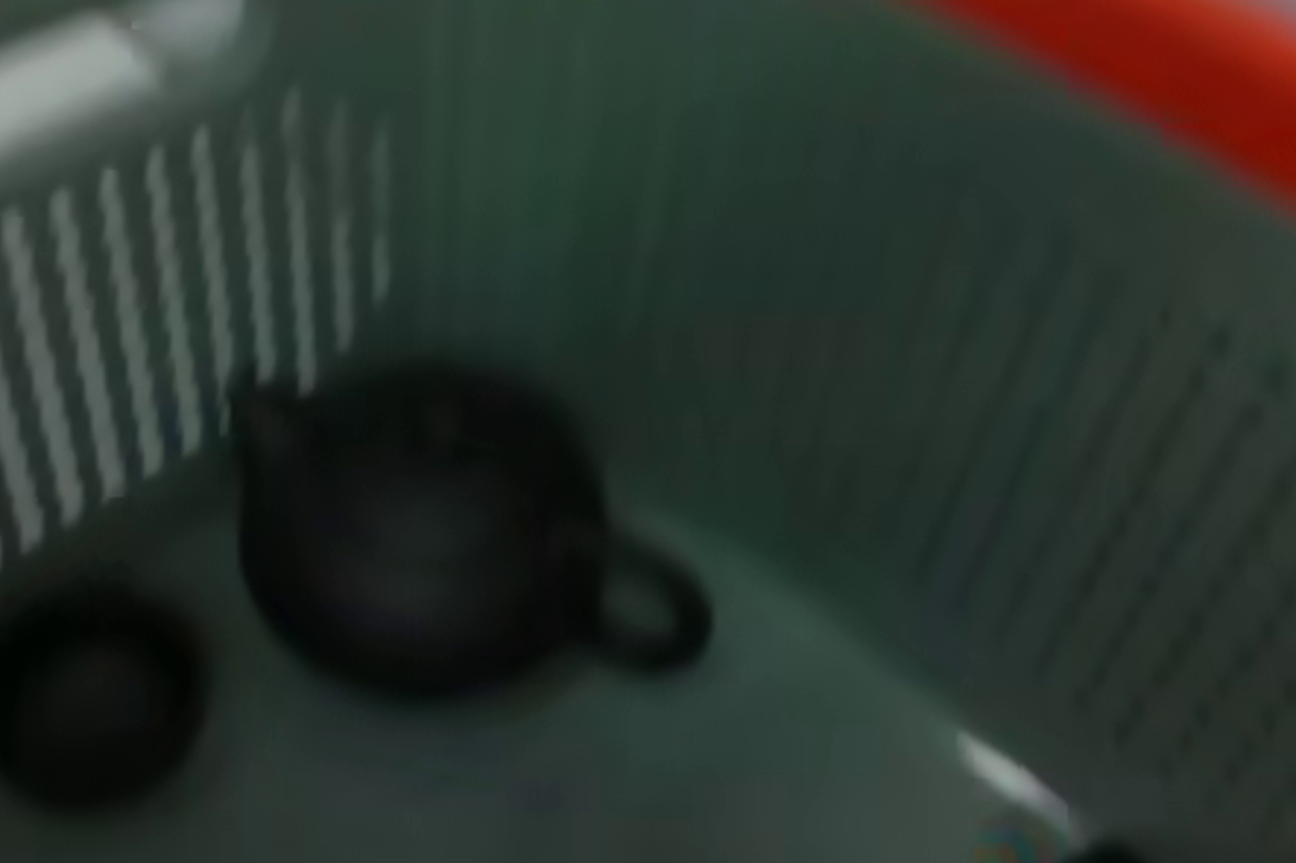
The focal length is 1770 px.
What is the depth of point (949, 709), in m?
0.394
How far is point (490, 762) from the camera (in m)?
0.381
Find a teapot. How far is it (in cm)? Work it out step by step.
Pixel: (422, 530)
Opposite edges: (451, 367), (488, 687)
Span in the image = sqrt((488 - 451)**2 + (687 - 367)**2) = 322 px
True span ~ 6.9 cm
Depth = focal length * true span / span in the image = 1770 * 6.9 / 322 = 37.9 cm
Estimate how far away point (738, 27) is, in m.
0.328
